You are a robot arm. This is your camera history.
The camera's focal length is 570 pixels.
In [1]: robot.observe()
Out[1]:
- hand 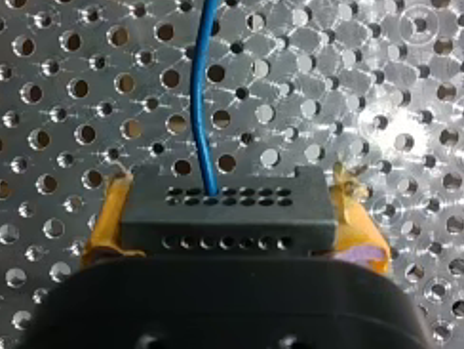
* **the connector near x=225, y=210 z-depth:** 11.4 centimeters
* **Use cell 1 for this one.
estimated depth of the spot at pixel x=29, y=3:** 23.9 centimeters
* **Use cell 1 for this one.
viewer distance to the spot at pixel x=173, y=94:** 24.7 centimeters
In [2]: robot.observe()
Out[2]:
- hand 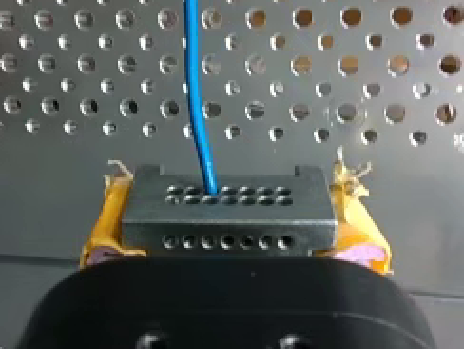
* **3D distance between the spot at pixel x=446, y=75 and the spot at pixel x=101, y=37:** 15.1 centimeters
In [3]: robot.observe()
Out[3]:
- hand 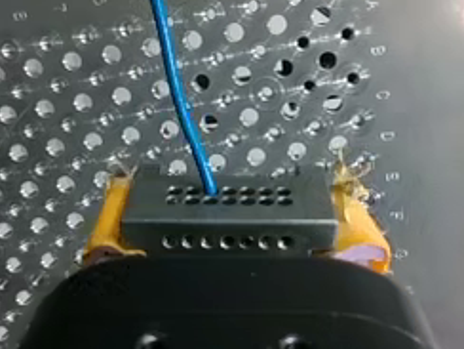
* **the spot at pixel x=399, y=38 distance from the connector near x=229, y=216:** 17.8 centimeters
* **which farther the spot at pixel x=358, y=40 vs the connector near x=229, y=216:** the spot at pixel x=358, y=40
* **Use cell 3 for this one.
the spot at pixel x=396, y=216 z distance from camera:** 28.1 centimeters
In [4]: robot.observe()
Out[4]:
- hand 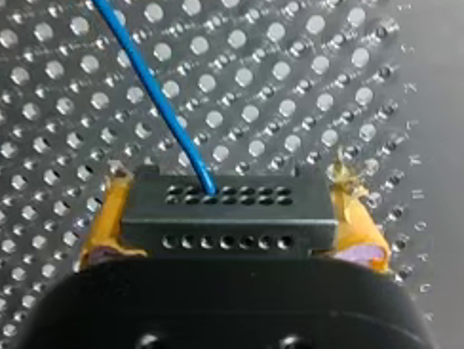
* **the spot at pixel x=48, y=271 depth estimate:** 35.7 centimeters
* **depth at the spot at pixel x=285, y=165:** 31.5 centimeters
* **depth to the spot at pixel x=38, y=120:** 31.7 centimeters
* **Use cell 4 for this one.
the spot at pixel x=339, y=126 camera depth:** 30.3 centimeters
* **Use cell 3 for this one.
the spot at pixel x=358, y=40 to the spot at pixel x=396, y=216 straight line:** 8.7 centimeters
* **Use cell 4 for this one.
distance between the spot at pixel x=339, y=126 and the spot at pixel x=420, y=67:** 5.0 centimeters
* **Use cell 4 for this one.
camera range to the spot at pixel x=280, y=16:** 28.5 centimeters
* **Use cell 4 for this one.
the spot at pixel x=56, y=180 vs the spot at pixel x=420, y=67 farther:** the spot at pixel x=56, y=180
